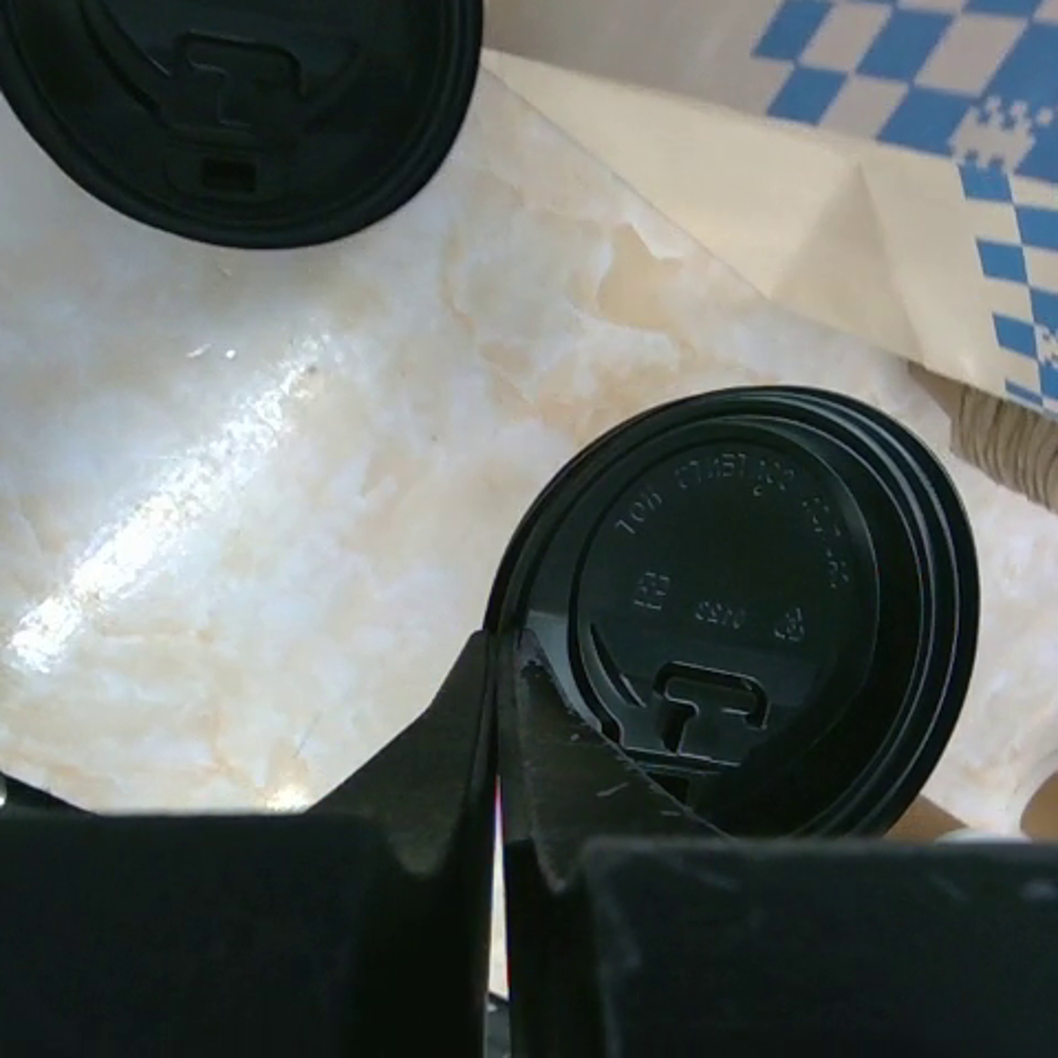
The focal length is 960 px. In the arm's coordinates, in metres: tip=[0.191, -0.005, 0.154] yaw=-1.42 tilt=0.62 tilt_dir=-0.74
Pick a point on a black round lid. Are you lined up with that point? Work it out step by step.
Black round lid: pixel (254, 120)
Going straight down, the gripper lands at: (243, 379)
Offset right in the picture ≈ -0.002 m
Offset up in the picture ≈ 0.070 m
Picture right, in the arm's axes = (cos(yaw), sin(yaw)) = (cos(-1.42), sin(-1.42)) = (0.150, -0.989)
Picture up, in the arm's axes = (-sin(yaw), cos(yaw)) = (0.989, 0.150)
Move = offset right × picture right + offset up × picture up = -0.002 × (0.150, -0.989) + 0.070 × (0.989, 0.150) = (0.069, 0.012) m
New position = tip + move = (0.191, -0.005) + (0.069, 0.012) = (0.260, 0.007) m
Length of the move = √(0.069² + 0.012²) = 0.070 m
Lined up (within 0.02 m)? 0.070 ≥ 0.02, so no
